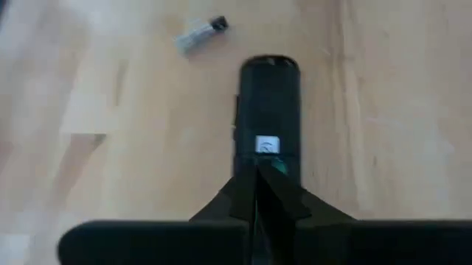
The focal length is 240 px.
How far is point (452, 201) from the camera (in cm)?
12.8
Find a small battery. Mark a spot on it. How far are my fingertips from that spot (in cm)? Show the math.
Where the fingertips would meet: pixel (258, 174), depth: about 10.9 cm
Small battery: pixel (187, 40), depth: about 18.8 cm
Forward = object depth - fingertip depth = 18.8 - 10.9 = 7.9 cm
Right of the fingertips: about -4.8 cm
Down from the fingertips: about -9.0 cm
Total distance = sqrt(forward^2 + right^2 + down^2) = sqrt(7.9^2 + (-4.8)^2 + (-9.0)^2) = 12.9 cm
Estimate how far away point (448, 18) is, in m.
0.163
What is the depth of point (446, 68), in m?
0.152
